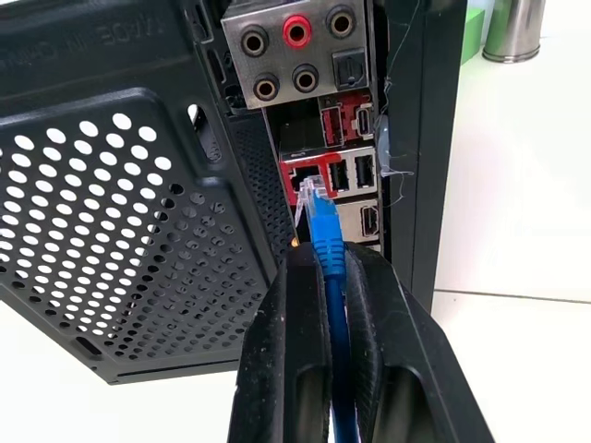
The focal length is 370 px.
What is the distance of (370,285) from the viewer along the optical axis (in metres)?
0.07

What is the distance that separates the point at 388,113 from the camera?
10.9cm

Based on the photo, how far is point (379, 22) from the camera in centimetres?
9.4

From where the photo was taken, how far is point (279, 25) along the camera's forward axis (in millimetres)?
92

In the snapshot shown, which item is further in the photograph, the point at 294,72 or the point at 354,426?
the point at 294,72

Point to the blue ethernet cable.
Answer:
[329,243]

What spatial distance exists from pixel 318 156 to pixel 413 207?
1.65 inches

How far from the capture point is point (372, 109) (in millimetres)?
109

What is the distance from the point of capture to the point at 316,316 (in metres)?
0.07

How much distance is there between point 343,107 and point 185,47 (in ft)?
0.15

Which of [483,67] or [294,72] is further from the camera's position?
[483,67]

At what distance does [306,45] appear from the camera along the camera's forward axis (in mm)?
96

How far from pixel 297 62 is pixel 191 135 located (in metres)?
0.04

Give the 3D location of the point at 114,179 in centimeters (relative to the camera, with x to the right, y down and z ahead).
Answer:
(-5.8, -1.4, 11.8)

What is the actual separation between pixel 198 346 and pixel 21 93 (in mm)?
135

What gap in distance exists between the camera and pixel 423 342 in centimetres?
6.2

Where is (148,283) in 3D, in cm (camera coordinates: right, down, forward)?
(-6.1, 2.6, 15.4)

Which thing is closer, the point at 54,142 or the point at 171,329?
the point at 54,142
